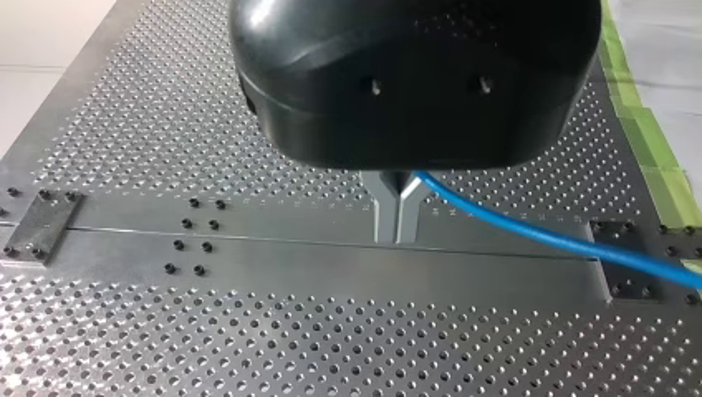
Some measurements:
farther from viewpoint the point at (545,202) vs the point at (179,38):
the point at (179,38)
farther from viewpoint the point at (295,209) vs the point at (113,129):
the point at (113,129)
farther from viewpoint the point at (353,224) vs the point at (123,119):
the point at (123,119)
the point at (668,286) z-depth:
50.6cm
distance from the point at (353,224) to the point at (668,286):
32.6cm
distance from the point at (545,202) to the point at (113,129):
54.9cm
